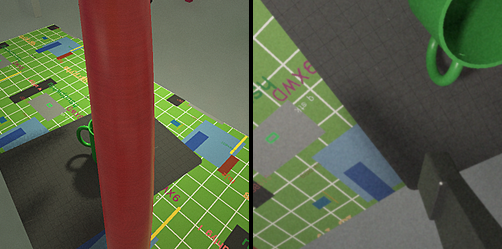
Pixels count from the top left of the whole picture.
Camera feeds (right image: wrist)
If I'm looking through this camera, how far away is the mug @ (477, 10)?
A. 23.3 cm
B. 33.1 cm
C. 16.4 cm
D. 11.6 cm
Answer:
B.
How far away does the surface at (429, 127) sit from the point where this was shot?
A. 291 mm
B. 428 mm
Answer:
B.
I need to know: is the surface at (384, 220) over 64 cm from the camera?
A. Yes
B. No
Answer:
A.
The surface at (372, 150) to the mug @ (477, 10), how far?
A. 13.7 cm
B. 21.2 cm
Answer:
B.
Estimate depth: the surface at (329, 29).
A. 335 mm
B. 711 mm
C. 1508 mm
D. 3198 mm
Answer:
A.
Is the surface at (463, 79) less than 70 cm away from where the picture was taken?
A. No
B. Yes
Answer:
B.
